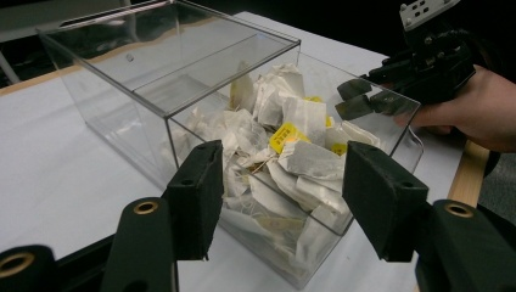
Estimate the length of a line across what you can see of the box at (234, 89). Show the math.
Real size: about 18.4 cm
Opposite edges: (162, 188), (277, 32)
Size in the image = sqrt((277 - 162)^2 + (188 - 32)^2) = 194 px
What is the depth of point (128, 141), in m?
0.241
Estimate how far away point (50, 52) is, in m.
0.247
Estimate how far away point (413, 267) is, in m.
0.212
